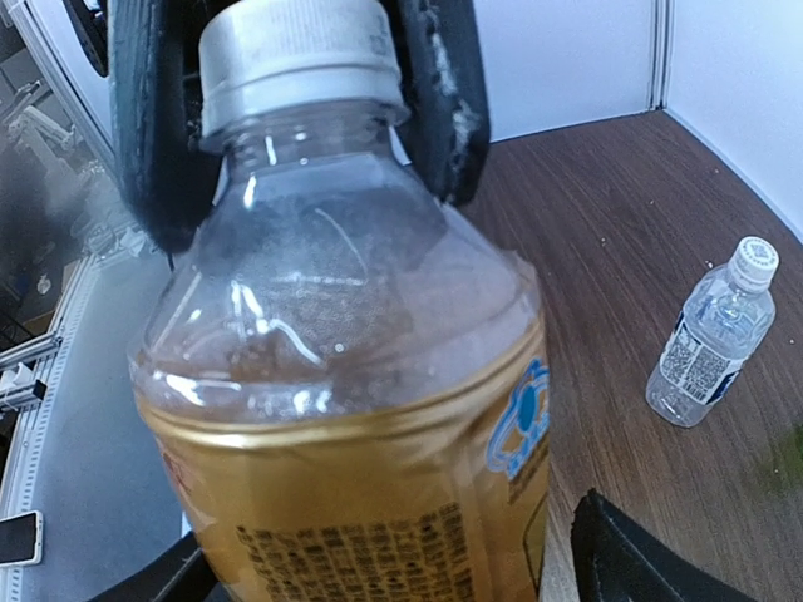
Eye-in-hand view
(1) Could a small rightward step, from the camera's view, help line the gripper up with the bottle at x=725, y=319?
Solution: yes
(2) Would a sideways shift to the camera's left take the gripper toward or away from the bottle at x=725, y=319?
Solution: away from
